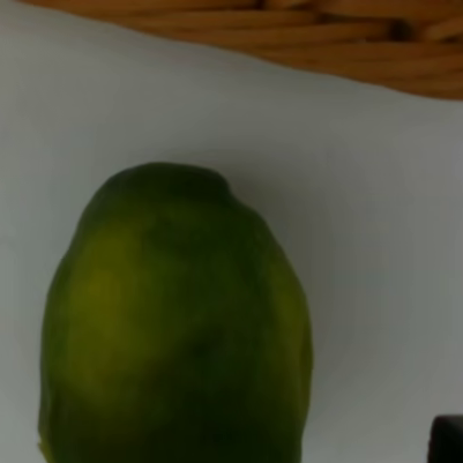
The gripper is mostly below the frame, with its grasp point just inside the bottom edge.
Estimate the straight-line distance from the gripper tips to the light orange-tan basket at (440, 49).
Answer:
about 87 mm
